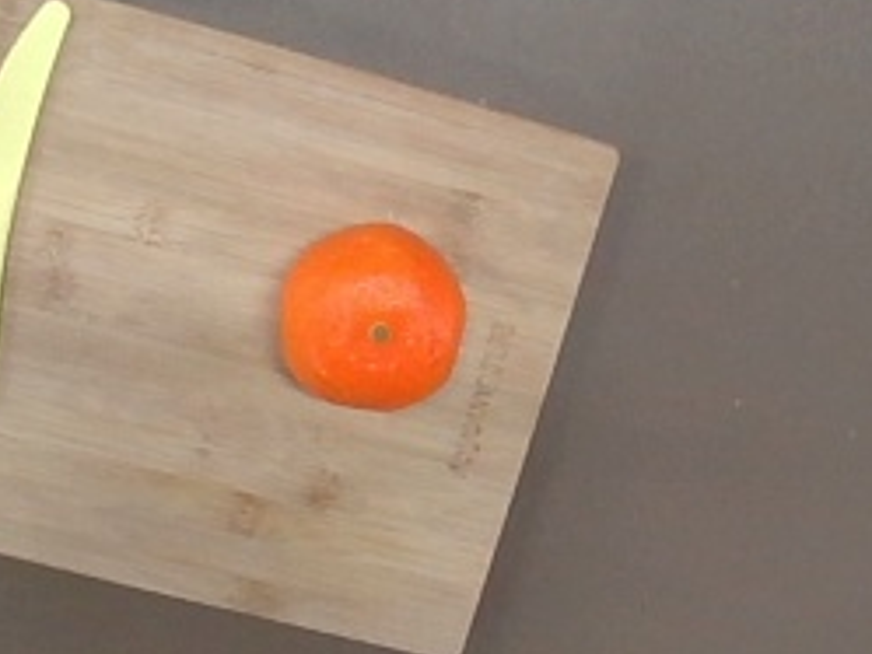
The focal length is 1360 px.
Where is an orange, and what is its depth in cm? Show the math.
Location: (372, 295)
Edges: (372, 222), (372, 407)
Apparent size = 407 - 222 = 185 px
Physical size ~ 7.2 cm
Depth = focal length * physical size / apparent size = 1360 * 7.2 / 185 = 52.9 cm
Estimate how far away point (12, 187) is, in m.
0.55
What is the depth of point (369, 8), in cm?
56.0
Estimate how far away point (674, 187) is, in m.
0.58
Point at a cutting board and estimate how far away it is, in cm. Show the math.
Location: (148, 452)
Edges: (81, 573), (237, 39)
Apparent size = sqrt((237 - 81)**2 + (573 - 39)**2) = 556 px
Physical size ~ 23.8 cm
Depth = focal length * physical size / apparent size = 1360 * 23.8 / 556 = 58.2 cm
